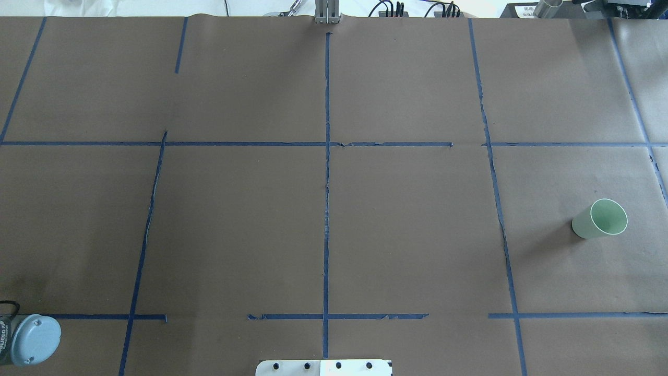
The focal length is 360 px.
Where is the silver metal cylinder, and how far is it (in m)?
(544, 9), 1.077 m
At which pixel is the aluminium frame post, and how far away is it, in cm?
(326, 11), 99.0 cm
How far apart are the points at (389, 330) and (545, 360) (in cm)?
31.7
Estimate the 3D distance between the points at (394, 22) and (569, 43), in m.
0.50
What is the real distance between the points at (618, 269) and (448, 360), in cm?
43.3
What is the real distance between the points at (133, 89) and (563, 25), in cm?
119.7
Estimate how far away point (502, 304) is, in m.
0.77
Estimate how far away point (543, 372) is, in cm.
72.4
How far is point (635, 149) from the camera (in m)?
0.90
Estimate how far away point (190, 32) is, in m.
1.01
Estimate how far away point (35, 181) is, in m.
0.85
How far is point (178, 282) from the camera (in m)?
0.78
